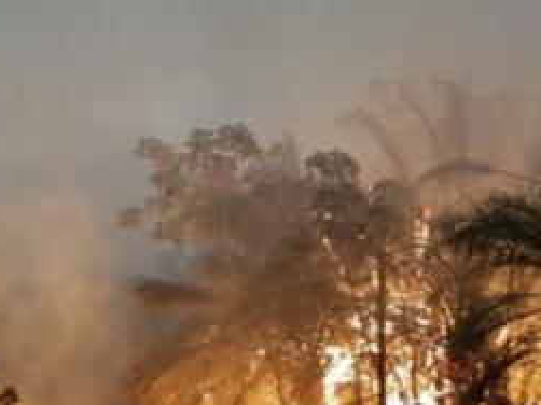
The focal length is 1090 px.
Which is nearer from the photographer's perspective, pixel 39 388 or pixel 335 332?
pixel 335 332

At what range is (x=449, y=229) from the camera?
15444 mm

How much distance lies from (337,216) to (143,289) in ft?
25.1

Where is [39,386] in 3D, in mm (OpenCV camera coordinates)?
(-8443, 6763, 39302)

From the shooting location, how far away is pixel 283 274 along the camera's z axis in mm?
26330

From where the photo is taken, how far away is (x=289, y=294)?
2612 cm

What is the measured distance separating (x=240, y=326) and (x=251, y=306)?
66cm

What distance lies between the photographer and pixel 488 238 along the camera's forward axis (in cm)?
1429

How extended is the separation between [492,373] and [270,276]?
12.8 meters

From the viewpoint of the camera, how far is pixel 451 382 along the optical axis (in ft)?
63.7

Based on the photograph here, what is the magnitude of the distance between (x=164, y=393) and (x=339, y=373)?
18.5 feet

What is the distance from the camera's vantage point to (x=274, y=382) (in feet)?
91.9

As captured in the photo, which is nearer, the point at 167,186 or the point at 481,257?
the point at 481,257

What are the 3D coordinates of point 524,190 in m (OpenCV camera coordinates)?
(5.69, -0.26, 25.17)

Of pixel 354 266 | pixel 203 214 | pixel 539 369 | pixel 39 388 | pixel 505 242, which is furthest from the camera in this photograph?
pixel 39 388

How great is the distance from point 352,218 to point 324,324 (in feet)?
8.44

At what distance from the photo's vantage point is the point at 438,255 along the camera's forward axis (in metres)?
23.1

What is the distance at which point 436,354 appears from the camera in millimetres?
22744

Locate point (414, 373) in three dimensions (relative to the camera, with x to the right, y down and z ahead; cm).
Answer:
(305, 365, 2350)

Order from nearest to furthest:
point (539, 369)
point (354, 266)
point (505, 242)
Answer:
1. point (505, 242)
2. point (539, 369)
3. point (354, 266)

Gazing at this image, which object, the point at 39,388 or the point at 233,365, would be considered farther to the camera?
the point at 39,388

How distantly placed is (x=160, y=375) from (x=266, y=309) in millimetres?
4774

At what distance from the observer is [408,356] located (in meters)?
24.5
